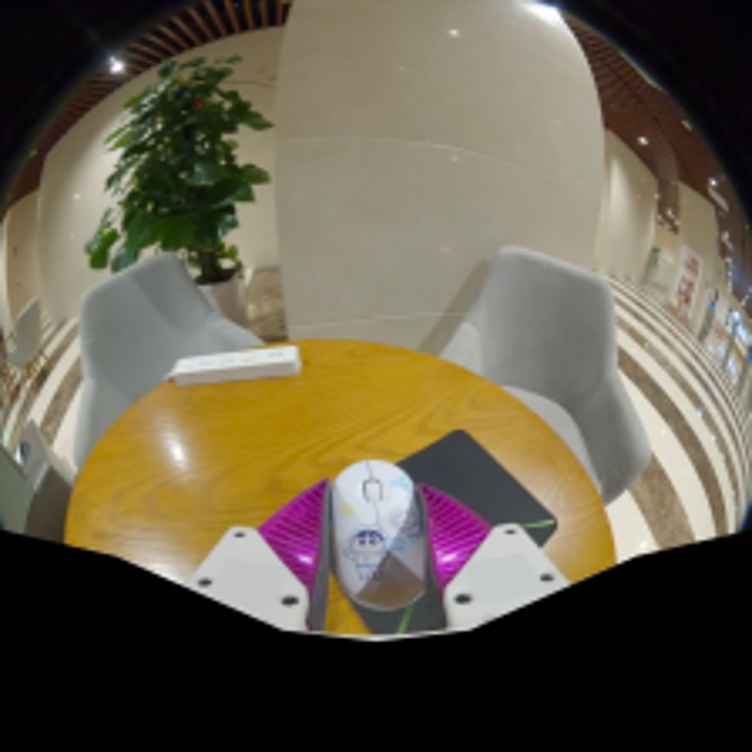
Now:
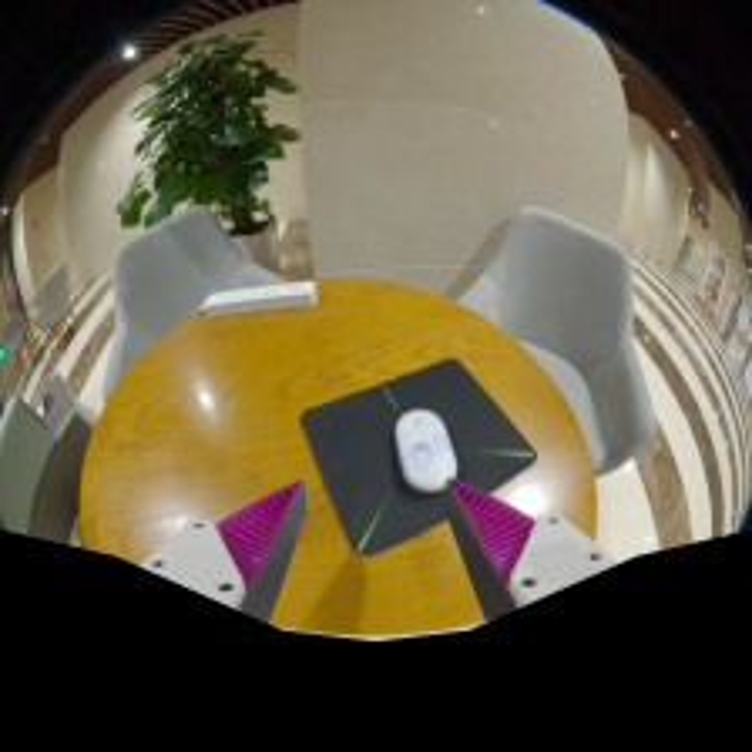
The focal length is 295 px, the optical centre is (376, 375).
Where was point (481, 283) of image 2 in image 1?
[464, 332]
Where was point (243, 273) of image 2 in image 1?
[212, 328]
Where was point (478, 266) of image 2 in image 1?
[456, 312]
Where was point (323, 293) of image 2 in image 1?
[307, 359]
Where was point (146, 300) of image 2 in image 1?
[113, 354]
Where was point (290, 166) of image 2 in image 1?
[260, 209]
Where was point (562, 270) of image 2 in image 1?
[544, 310]
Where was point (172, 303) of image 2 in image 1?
[140, 359]
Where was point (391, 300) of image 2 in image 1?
[382, 364]
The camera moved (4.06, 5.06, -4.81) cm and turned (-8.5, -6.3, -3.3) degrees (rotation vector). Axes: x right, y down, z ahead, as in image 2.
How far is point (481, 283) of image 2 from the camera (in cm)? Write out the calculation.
Same point in image 1: (464, 332)
Lens distortion: too large to triangulate
Estimated depth: about 85.9 cm
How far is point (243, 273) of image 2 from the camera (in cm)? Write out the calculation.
Same point in image 1: (212, 328)
Lens distortion: too large to triangulate
Estimated depth: about 95.2 cm
